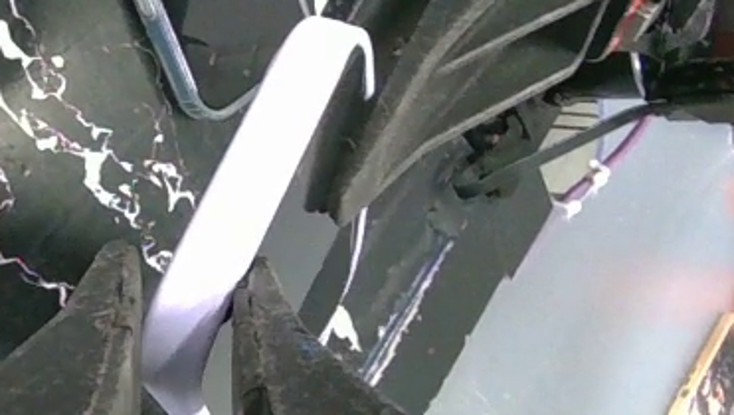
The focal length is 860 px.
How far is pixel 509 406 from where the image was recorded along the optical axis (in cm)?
53.4

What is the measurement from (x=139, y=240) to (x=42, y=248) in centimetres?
4.1

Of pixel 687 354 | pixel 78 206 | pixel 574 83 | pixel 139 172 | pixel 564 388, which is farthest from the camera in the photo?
pixel 687 354

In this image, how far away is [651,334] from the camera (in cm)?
69.8

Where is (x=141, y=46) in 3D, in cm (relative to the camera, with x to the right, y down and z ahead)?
(-8.3, -5.9, 30.5)

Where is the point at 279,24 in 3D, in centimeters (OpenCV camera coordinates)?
(-3.6, -7.5, 34.7)

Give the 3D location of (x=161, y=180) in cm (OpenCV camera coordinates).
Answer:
(-7.8, -1.0, 31.6)

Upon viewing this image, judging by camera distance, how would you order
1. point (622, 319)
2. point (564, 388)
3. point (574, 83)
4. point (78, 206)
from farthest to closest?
point (622, 319)
point (564, 388)
point (574, 83)
point (78, 206)

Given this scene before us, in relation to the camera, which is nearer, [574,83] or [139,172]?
[139,172]

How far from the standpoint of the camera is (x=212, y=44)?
1.048 ft

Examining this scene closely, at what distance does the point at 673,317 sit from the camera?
28.71 inches

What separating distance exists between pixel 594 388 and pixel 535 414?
0.272ft

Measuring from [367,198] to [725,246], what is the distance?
0.694 meters

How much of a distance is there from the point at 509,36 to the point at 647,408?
57.1cm

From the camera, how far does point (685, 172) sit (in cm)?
73.2

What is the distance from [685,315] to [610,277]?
150mm

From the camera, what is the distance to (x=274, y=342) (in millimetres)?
98

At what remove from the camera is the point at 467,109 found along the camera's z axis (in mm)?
206

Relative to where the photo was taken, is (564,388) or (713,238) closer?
(564,388)

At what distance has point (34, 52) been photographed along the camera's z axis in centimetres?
26.9

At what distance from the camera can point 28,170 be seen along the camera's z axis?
0.271 m

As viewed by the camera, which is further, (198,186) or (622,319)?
(622,319)

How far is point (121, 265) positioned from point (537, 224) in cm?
44.1
